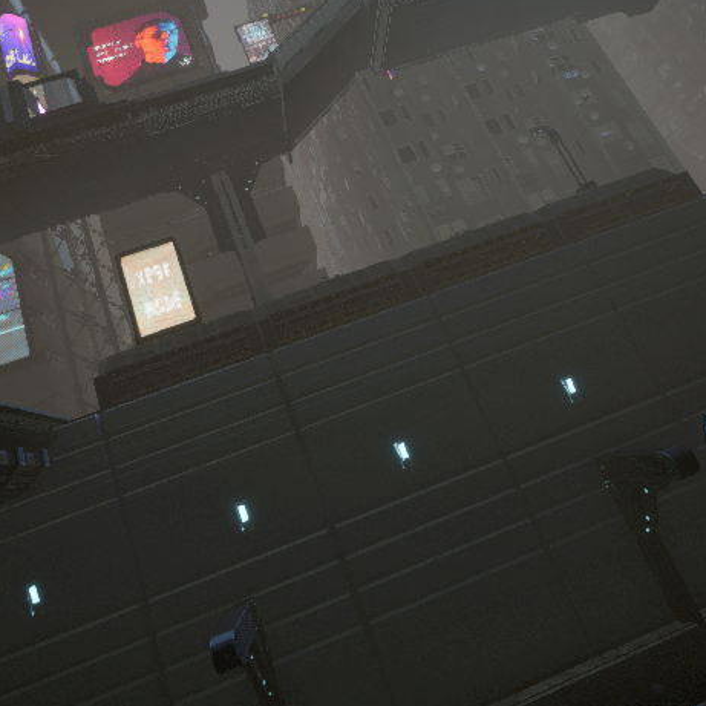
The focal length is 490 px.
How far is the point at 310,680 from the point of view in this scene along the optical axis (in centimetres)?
1456

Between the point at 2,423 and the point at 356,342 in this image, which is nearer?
the point at 2,423

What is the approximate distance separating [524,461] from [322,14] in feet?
69.7

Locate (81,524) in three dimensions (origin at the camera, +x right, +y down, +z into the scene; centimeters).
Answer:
(-849, 532, 1501)

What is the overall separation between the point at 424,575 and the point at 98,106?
21.8 metres

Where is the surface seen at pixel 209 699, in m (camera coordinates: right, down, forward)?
(-4.14, 9.77, 14.23)

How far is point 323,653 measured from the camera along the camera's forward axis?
1474 centimetres

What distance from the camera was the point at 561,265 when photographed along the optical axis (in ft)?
60.0

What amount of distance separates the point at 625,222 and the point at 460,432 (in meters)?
10.6

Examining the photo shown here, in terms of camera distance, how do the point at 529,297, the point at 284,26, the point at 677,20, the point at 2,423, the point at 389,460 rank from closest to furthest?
the point at 2,423, the point at 389,460, the point at 529,297, the point at 284,26, the point at 677,20

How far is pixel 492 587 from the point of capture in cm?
1552

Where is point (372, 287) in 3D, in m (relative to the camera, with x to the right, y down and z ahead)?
(0.67, -2.48, 18.11)

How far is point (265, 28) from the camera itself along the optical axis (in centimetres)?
4817

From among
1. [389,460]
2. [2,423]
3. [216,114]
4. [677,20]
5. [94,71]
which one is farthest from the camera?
[677,20]

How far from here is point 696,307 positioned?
18.5 metres

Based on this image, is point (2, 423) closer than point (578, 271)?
Yes

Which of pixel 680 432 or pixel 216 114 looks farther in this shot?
pixel 216 114

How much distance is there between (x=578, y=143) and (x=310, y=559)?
1211 inches

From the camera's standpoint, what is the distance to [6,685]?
45.5 feet

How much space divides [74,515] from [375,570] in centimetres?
953

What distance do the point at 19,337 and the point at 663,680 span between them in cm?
3113

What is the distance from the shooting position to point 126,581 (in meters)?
14.9

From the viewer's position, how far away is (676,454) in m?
13.2
